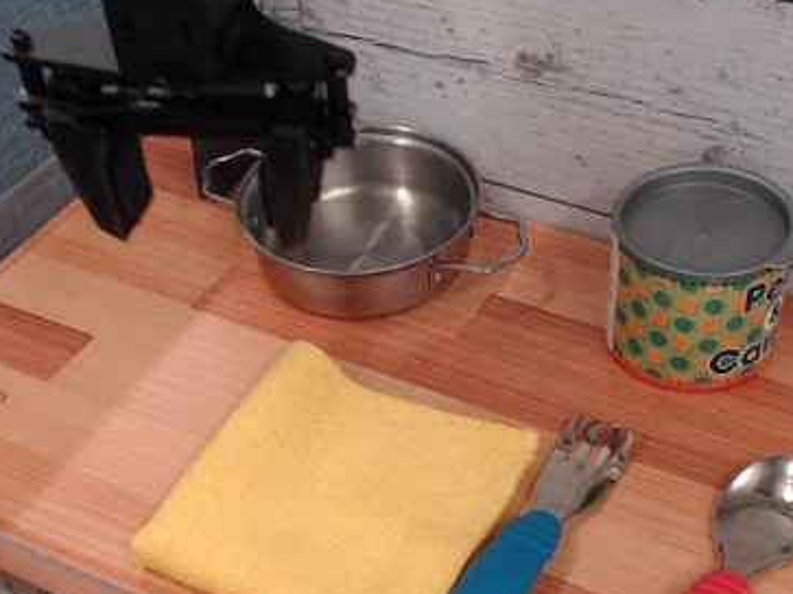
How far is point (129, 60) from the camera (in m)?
0.37
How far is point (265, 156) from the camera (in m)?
0.39
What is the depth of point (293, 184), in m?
0.40
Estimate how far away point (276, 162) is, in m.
0.39
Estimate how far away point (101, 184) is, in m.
0.41
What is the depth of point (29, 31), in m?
0.39
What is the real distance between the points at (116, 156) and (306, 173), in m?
0.07
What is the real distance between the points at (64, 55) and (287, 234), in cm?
8.3
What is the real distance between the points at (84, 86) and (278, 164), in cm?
6.2
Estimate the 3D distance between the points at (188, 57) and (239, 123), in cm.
3.0
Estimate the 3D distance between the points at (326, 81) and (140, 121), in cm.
6.3
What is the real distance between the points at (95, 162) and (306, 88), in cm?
7.0
